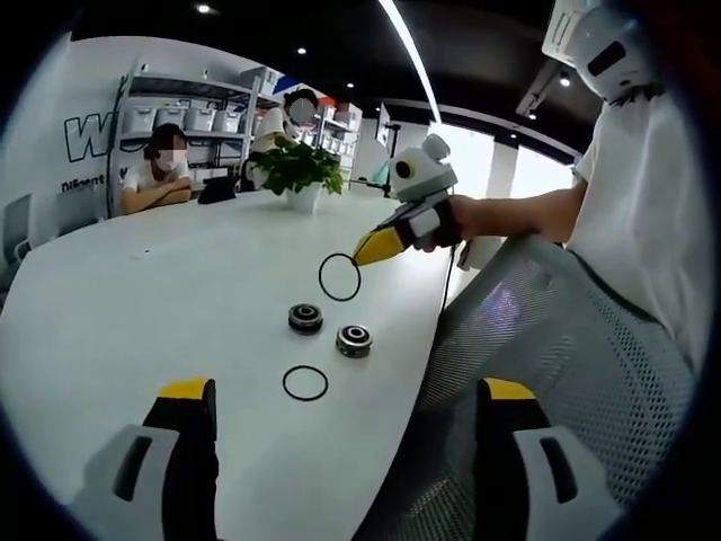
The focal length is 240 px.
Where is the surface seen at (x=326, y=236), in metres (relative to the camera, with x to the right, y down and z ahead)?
(-0.082, -0.105, 0.656)

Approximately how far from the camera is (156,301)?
25.8 centimetres

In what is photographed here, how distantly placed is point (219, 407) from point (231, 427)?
24 millimetres

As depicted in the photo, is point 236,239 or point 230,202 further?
point 230,202

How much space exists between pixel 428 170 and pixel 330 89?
5071 mm

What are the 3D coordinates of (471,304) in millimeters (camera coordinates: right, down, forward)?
(172, 46, 320)

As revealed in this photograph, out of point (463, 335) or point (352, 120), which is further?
point (352, 120)

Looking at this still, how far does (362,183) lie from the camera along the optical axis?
2132 millimetres

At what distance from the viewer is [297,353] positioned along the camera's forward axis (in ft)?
0.81

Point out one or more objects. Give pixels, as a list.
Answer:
- held ring [321, 278]
- laid ring [288, 384]

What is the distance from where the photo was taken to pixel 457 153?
481.7 cm

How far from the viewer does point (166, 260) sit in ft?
1.21

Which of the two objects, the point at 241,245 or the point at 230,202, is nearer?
the point at 241,245

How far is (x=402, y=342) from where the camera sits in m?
0.29

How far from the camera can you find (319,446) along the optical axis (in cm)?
15.1

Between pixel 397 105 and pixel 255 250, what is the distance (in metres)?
5.82

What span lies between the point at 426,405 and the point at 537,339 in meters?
0.14

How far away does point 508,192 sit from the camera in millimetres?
4552
